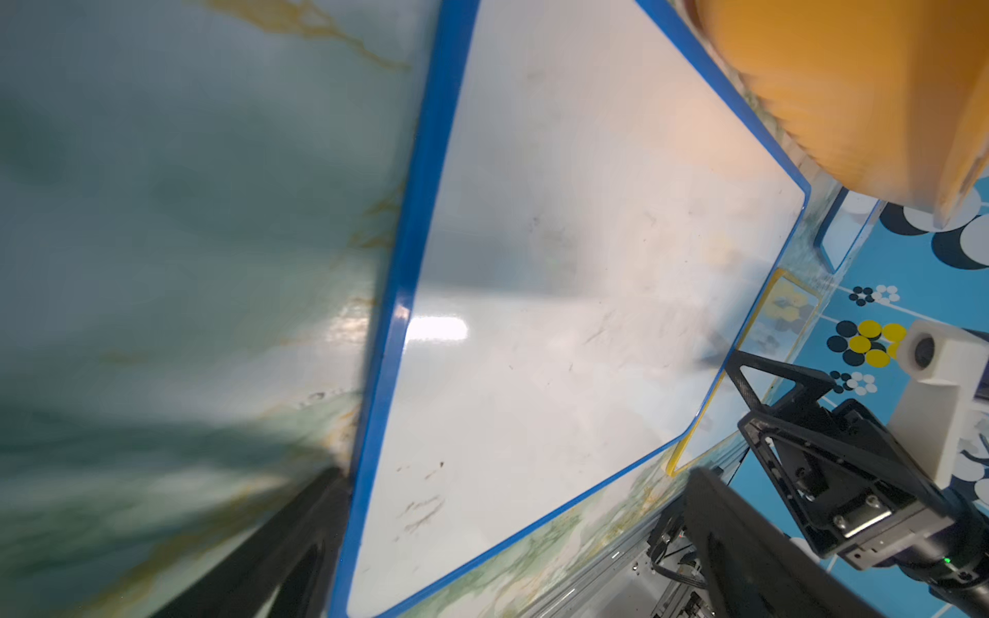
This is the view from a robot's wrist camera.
1. What is the Euclidean distance from the gripper fingertips to the whiteboard at [602, 209]?
About 9.0 centimetres.
